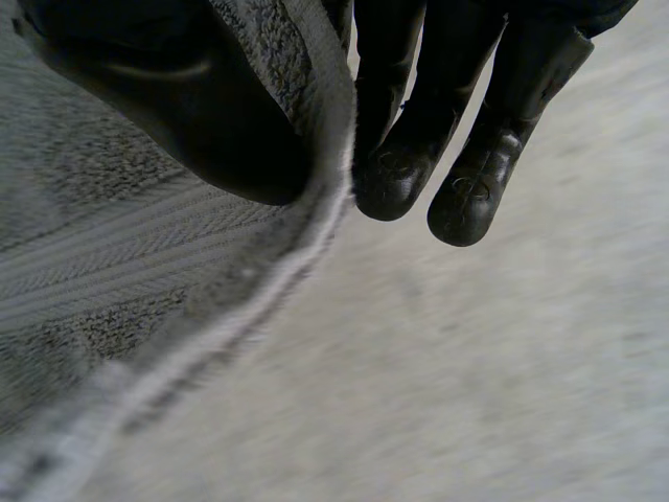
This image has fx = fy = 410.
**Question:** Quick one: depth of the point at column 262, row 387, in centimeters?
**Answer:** 48.0 centimeters.

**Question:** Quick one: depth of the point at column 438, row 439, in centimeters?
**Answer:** 49.9 centimeters.

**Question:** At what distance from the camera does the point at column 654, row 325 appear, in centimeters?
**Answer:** 54.8 centimeters.

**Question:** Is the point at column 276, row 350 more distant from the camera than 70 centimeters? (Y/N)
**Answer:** N.

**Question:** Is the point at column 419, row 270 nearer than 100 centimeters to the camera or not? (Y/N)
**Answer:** Y.

